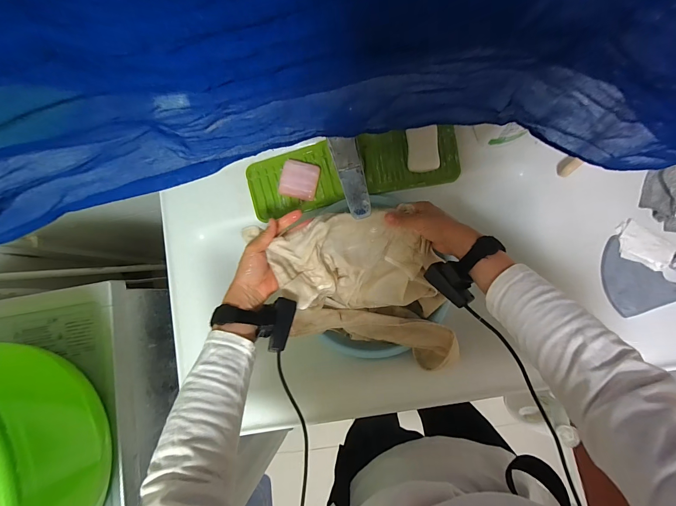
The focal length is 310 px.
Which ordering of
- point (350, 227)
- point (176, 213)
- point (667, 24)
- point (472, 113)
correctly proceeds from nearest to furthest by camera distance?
point (667, 24) → point (472, 113) → point (350, 227) → point (176, 213)

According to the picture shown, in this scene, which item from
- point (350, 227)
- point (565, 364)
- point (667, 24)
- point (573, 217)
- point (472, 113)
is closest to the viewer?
point (667, 24)

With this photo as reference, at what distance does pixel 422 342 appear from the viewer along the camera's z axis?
20.99 inches

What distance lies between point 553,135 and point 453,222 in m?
0.186

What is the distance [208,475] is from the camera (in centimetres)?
29.2

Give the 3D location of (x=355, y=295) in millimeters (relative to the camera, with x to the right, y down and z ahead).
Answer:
(31, 74, 543)

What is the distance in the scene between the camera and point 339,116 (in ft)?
0.825

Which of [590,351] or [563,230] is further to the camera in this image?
[563,230]

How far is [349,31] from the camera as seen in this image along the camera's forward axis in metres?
0.167

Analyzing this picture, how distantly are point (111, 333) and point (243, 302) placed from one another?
0.255 metres

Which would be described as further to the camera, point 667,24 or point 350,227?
point 350,227

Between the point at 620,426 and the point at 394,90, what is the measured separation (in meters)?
0.313

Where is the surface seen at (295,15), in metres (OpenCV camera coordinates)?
(-0.021, -0.118, 0.153)

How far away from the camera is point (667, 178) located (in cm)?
48.5

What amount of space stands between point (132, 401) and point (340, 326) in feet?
1.181

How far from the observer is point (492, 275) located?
1.251ft

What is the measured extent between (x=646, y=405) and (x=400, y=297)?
31.6 cm

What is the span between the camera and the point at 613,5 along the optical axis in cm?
17.1

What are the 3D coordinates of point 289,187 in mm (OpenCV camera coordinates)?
(-85, -114, 543)

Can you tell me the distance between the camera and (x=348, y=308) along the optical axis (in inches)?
21.43

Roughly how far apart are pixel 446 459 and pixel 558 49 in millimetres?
513

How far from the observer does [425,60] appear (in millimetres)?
201
